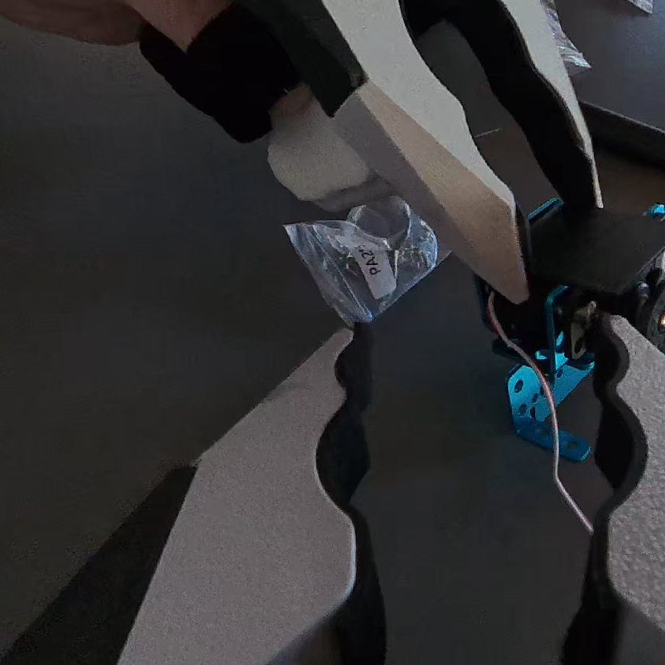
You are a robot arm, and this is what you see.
[request] What's the additional depth of the point at 104,361 compared with the point at 347,161 (centimeters)?
[reply] Roughly 3.9cm farther from the camera.
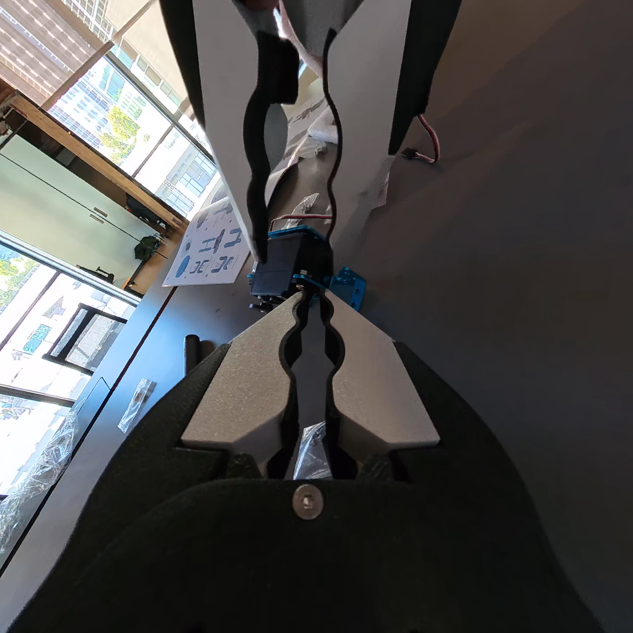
[request] What's the additional depth of the point at 467,135 compared with the point at 550,282 (centimeters)?
[reply] Roughly 7.8cm farther from the camera.
